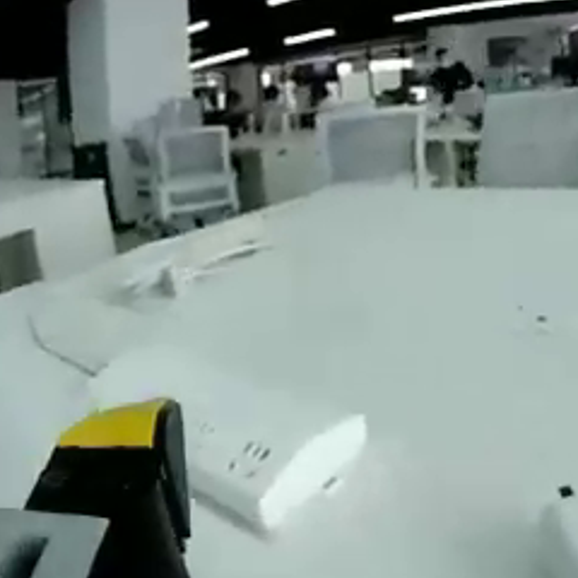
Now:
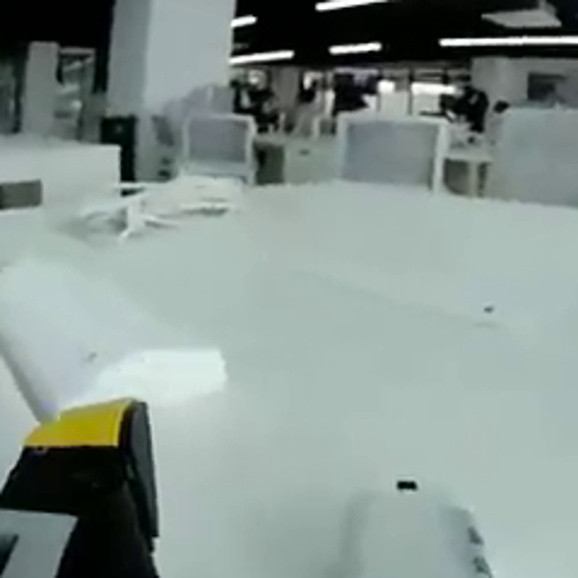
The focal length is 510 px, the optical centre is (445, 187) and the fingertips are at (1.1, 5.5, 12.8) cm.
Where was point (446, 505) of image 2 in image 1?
out of view
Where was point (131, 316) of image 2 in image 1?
[249, 394]
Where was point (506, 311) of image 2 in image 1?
[555, 317]
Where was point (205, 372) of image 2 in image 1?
[352, 438]
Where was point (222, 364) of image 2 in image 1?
[363, 428]
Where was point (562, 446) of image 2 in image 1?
out of view
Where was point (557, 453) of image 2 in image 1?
out of view
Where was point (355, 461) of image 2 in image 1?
[500, 481]
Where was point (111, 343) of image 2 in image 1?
[277, 437]
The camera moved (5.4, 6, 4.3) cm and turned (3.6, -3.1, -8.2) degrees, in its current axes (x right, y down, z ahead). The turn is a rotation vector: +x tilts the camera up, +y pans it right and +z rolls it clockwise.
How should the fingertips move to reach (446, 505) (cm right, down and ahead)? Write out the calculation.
Same point in image 1: out of view, so can't triangulate
Estimated depth: about 11.7 cm
Right of the camera: about 0.0 cm
Down from the camera: about 8.5 cm
From the fingertips = (right, down, depth) - fingertips = (0.0, 8.5, 11.7) - (1.1, 5.5, 12.8) = (-1.1, 3.0, -1.1) cm
Would closing now pinch that exact spot? no
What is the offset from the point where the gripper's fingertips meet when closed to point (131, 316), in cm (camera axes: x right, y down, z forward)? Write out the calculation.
Same point in image 1: (249, 394)
Lens distortion: too large to triangulate
Estimated depth: about 22.5 cm
Right of the camera: about -16.5 cm
Down from the camera: about 6.8 cm
From the fingertips = (right, down, depth) - fingertips = (-16.5, 6.8, 22.5) - (1.1, 5.5, 12.8) = (-17.6, 1.3, 9.7) cm
Would closing now pinch that exact spot? no
